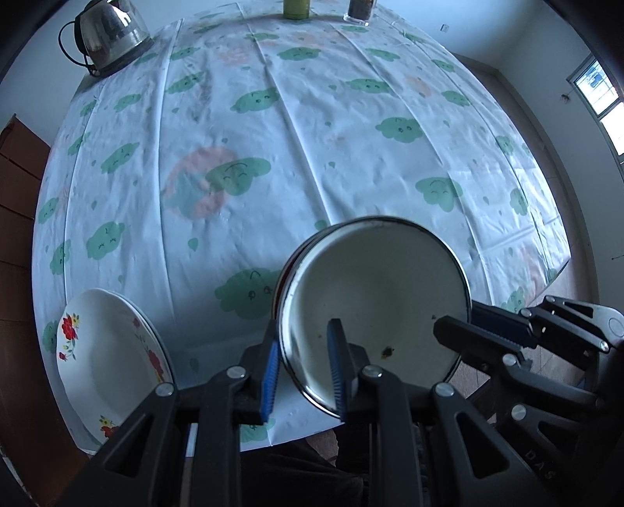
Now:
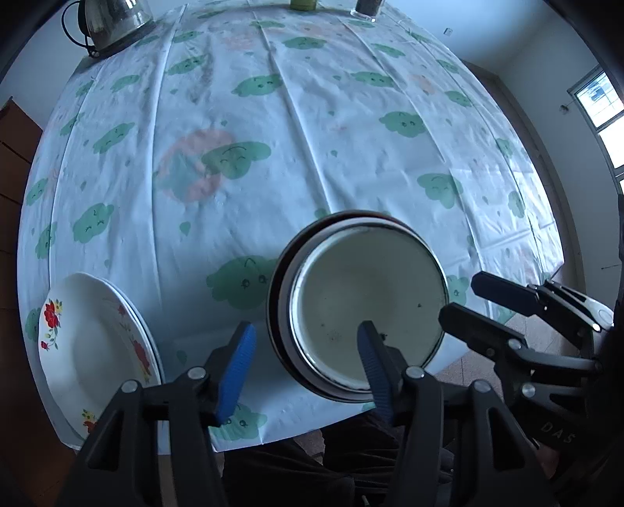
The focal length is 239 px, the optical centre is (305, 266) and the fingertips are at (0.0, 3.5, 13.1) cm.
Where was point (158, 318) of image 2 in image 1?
[171, 329]
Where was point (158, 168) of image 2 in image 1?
[165, 187]
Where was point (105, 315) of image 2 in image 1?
[121, 327]
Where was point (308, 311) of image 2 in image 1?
[306, 319]
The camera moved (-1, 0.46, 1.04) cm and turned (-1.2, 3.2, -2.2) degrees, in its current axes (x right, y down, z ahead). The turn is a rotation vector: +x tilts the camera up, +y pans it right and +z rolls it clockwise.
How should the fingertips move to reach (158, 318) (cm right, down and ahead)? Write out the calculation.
In image 1: (171, 329)
Lens distortion: too large to triangulate
Estimated depth ≈ 18.2 cm
Right of the camera ≈ -13.3 cm
Down from the camera ≈ 4.7 cm
From the fingertips = (right, down, depth) - fingertips = (-13.3, 4.7, 18.2) - (0.0, 3.5, 13.1) = (-13.3, 1.2, 5.1) cm
Between the fingers? no
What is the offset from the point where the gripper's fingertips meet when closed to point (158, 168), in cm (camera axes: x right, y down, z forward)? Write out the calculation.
In image 1: (165, 187)
Lens distortion: too large to triangulate
Estimated depth ≈ 20.1 cm
Right of the camera ≈ -15.4 cm
Down from the camera ≈ -10.3 cm
From the fingertips = (right, down, depth) - fingertips = (-15.4, -10.3, 20.1) - (0.0, 3.5, 13.1) = (-15.4, -13.8, 7.0) cm
Between the fingers? no
